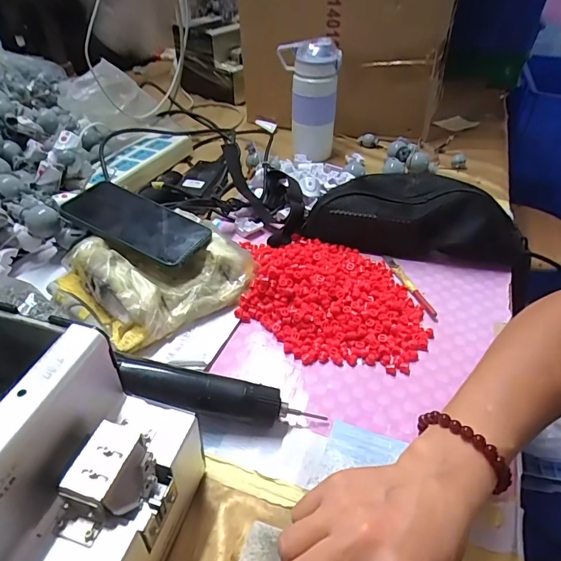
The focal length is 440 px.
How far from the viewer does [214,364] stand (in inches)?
17.28

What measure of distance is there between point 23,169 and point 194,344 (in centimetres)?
44.6

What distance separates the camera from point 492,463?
0.867 feet

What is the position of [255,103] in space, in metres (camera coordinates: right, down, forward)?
(-0.059, -0.418, 1.047)

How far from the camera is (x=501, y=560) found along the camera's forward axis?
0.30m

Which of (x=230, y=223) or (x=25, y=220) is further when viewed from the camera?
(x=230, y=223)

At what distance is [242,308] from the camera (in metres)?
0.49

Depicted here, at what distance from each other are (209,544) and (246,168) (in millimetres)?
637

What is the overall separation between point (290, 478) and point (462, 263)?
37.0cm

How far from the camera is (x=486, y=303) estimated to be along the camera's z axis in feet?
1.70

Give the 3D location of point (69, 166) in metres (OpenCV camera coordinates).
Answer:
(-0.325, -0.176, 0.682)

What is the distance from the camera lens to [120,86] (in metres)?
0.92

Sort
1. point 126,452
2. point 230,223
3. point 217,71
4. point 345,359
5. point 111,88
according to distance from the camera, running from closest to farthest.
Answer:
point 126,452 → point 345,359 → point 230,223 → point 111,88 → point 217,71

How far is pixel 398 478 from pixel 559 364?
5.65 inches

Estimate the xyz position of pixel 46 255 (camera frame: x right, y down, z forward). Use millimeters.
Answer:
(-311, -33, 589)

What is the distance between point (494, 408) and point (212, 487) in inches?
8.45

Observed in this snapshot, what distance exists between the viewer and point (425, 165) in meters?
0.81

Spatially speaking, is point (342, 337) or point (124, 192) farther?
point (124, 192)

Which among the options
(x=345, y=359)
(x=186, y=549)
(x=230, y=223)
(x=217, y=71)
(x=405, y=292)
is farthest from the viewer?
(x=217, y=71)

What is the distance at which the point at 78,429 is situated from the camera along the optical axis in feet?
0.97

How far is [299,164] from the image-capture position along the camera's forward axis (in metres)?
0.81

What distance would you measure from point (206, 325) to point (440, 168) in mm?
565
